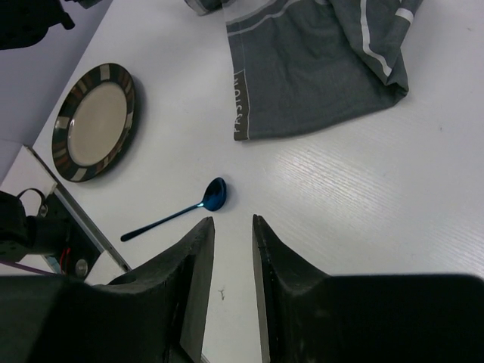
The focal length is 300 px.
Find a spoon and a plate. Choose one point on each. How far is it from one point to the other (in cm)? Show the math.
Spoon: at (214, 200), depth ≈ 37.7 cm
Plate: at (93, 126), depth ≈ 55.0 cm
Offset across the image ≈ 27.2 cm
Depth offset = 55.0 - 37.7 = 17.3 cm
Straight-line distance = sqrt(offset across the image^2 + depth offset^2) = sqrt(27.2^2 + 17.3^2) = 32.2 cm
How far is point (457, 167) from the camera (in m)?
0.271
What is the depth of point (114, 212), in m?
0.479
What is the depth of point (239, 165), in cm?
38.5
